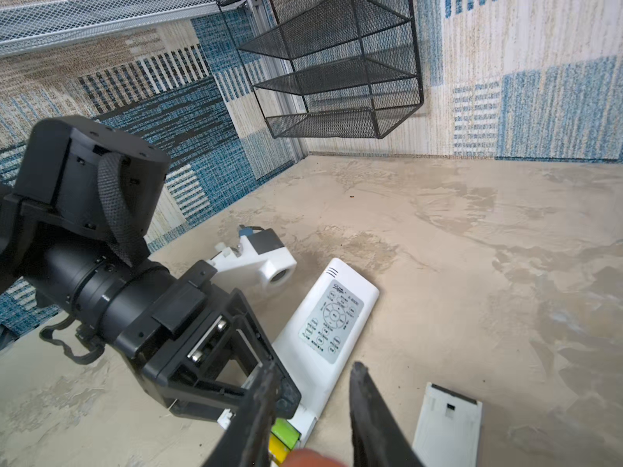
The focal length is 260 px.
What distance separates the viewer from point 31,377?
0.335 m

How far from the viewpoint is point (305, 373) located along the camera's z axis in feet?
0.671

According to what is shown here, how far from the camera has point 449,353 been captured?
197mm

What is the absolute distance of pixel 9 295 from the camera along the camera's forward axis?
0.481m

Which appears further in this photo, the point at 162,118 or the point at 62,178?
the point at 162,118

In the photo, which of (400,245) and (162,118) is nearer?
(400,245)

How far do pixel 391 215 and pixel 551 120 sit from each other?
24.4 cm

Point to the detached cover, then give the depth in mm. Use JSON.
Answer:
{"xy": [448, 428], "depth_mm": 144}

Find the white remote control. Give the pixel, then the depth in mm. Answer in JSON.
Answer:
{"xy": [331, 319], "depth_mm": 227}

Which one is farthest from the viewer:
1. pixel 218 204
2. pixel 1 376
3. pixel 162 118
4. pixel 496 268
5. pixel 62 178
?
pixel 218 204

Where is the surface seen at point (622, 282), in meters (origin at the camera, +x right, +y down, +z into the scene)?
(0.234, 0.035, 0.197)

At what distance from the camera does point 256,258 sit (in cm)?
23.0

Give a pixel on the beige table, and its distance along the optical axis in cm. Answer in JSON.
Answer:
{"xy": [510, 250], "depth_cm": 25.2}

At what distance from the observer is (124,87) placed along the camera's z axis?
517mm

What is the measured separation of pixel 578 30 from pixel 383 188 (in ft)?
0.903

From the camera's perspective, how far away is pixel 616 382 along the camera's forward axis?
0.155 metres

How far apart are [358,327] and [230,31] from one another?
2.260 feet

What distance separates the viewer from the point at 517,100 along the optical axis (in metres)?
0.366

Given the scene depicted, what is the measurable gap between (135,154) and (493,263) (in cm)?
30.3

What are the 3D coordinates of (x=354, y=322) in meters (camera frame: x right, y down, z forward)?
(0.038, 0.072, 0.230)
